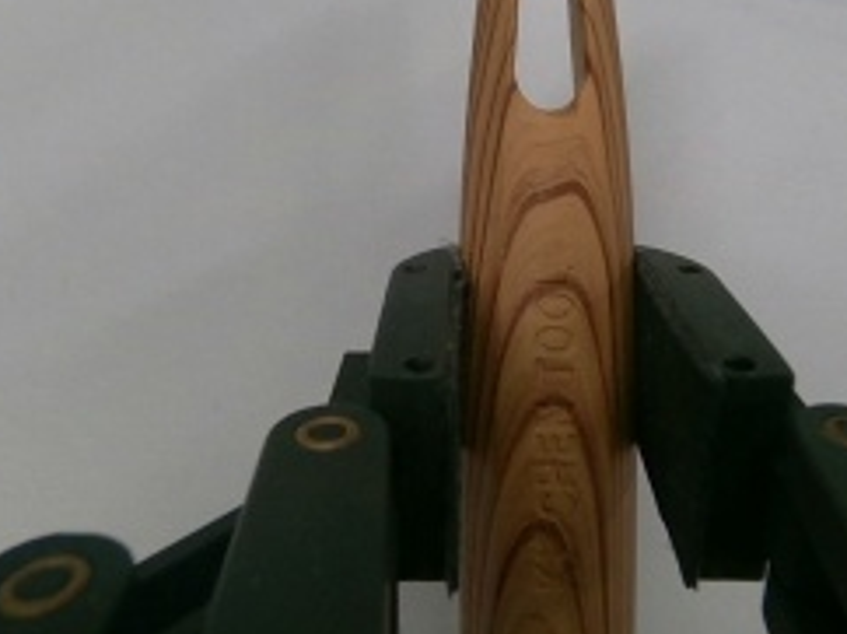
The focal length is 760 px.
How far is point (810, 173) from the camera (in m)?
0.145
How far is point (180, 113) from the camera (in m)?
0.146
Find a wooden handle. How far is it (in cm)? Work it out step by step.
Location: (547, 285)
Edges: (470, 297), (631, 297)
Size in the image = 631 - 470 = 161 px
Real size: about 2.0 cm
Distance from the camera = focal length * real size / size in the image = 760 * 2.0 / 161 = 9.4 cm
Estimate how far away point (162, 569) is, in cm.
6.5
